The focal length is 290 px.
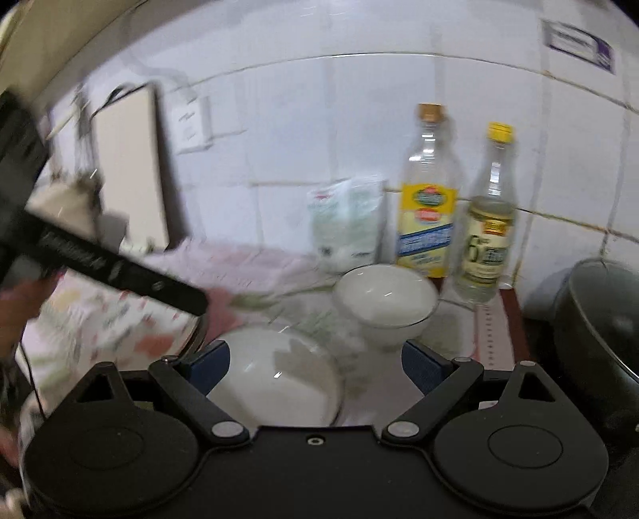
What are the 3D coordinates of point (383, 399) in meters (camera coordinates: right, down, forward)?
(0.067, 0.120, 0.269)

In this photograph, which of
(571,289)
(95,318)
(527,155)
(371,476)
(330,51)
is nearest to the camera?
(371,476)

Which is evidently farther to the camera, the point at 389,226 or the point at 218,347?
the point at 389,226

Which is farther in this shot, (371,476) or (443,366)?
(443,366)

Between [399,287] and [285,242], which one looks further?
[285,242]

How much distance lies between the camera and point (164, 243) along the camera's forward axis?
574 mm

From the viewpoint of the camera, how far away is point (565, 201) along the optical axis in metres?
0.307

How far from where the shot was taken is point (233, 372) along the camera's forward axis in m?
0.304

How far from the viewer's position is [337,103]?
37.5 cm

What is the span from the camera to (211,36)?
365 mm

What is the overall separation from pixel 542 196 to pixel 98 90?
0.978m

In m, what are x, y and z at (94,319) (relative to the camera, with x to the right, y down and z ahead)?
(-0.355, 0.068, 0.380)

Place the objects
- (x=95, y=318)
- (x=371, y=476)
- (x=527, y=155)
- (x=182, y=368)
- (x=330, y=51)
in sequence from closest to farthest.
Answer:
(x=371, y=476), (x=182, y=368), (x=527, y=155), (x=330, y=51), (x=95, y=318)

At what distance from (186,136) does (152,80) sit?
0.164 meters

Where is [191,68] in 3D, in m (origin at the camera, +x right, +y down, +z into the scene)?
(-0.225, -0.382, 0.410)

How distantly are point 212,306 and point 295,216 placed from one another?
21.0 cm

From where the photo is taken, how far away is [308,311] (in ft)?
1.261

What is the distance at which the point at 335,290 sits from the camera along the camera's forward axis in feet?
1.119

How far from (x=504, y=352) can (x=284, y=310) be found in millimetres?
289

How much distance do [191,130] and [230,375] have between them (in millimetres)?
449

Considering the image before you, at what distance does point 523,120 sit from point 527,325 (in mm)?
316

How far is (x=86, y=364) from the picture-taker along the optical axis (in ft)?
0.997

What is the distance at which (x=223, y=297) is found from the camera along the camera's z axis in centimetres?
42.2
